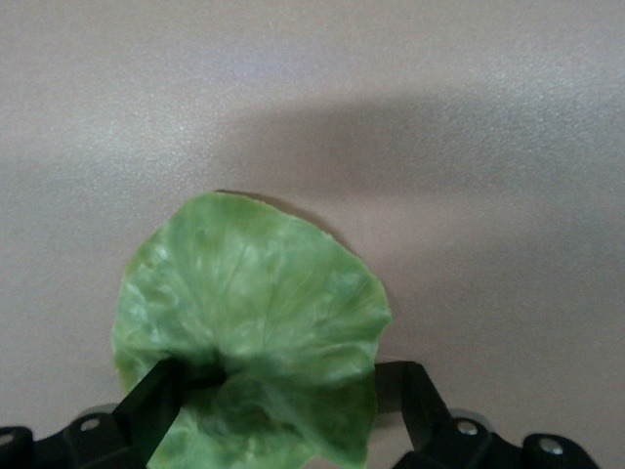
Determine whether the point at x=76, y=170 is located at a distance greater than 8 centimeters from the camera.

yes

